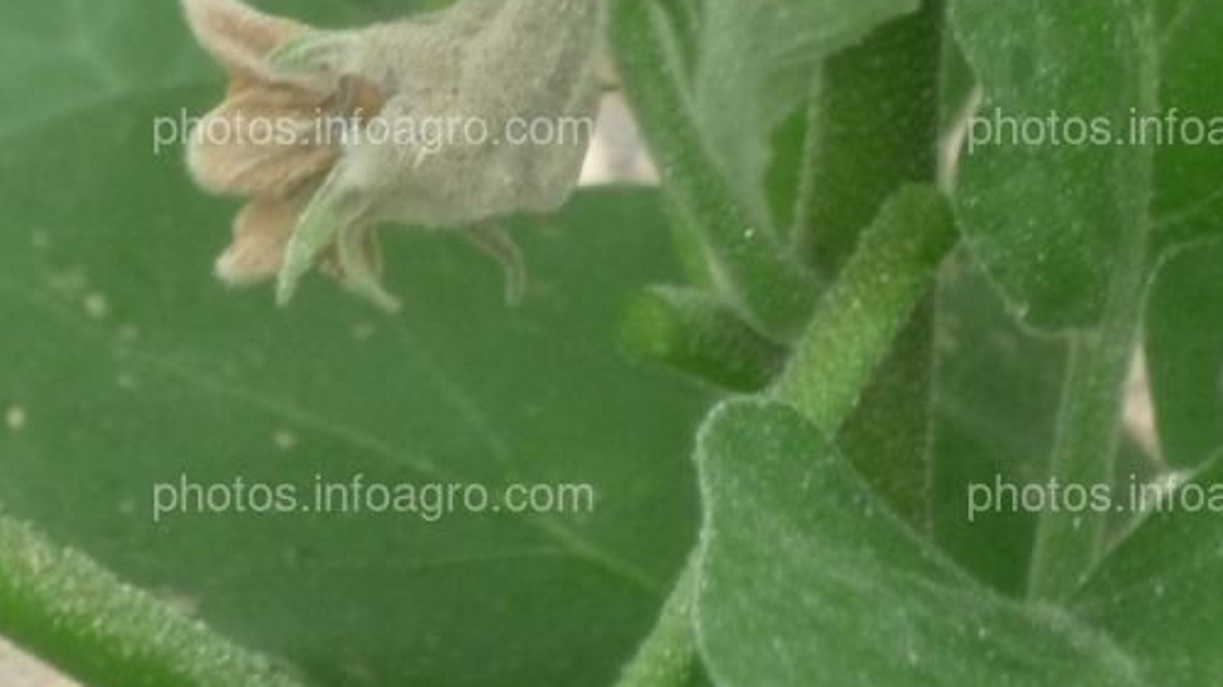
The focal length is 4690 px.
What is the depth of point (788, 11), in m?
0.335
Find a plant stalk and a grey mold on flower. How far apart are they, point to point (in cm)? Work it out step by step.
Plant stalk: pixel (1089, 438), depth ≈ 35.3 cm
Grey mold on flower: pixel (414, 99), depth ≈ 31.5 cm
Offset in the image plane ≈ 5.7 cm
Depth offset = 35.3 − 31.5 = 3.8 cm
Straight-line distance = √(offset in the image plane² + depth offset²) = √(5.7² + 3.8²) = 6.9 cm
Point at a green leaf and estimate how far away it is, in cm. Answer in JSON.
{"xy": [309, 441], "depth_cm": 41.6}
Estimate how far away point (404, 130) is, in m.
0.313
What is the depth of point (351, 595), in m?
0.410
